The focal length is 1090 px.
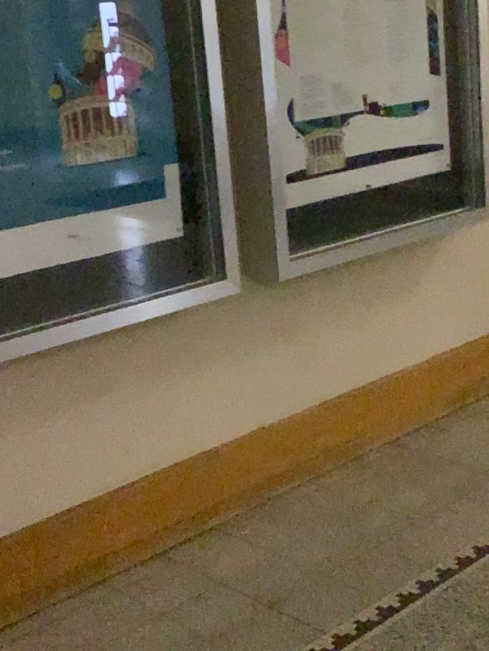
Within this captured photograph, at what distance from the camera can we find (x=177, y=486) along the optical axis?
3.31 meters

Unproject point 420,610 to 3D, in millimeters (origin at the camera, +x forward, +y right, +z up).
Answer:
(2776, 442, -710)

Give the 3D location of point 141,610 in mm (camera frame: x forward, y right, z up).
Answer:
(2920, -263, -732)

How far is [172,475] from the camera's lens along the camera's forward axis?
10.8 feet

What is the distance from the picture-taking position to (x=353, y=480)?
11.8 ft

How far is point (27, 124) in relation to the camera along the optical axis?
2.75m

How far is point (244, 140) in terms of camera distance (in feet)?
10.3

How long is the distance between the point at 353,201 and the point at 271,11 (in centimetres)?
70

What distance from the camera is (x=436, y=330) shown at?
4051 millimetres

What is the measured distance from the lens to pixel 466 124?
387cm

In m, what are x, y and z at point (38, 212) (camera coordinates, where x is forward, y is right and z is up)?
(2.81, -0.52, 0.29)

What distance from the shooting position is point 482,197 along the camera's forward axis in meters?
3.99

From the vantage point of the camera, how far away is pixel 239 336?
135 inches
